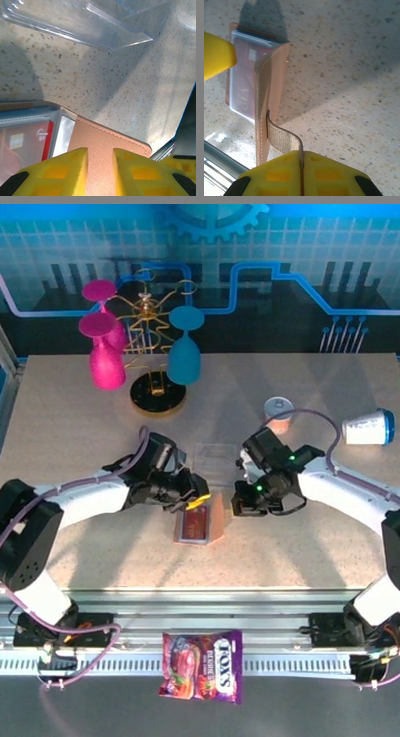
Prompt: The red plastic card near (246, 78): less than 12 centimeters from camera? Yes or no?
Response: No

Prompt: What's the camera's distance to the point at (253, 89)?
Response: Around 17.3 centimeters

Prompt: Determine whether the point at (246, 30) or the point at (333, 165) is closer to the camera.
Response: The point at (333, 165)

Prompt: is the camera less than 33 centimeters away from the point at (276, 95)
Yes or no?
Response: Yes

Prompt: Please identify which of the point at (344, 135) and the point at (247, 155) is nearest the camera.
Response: The point at (344, 135)

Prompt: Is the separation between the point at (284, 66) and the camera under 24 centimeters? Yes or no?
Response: Yes

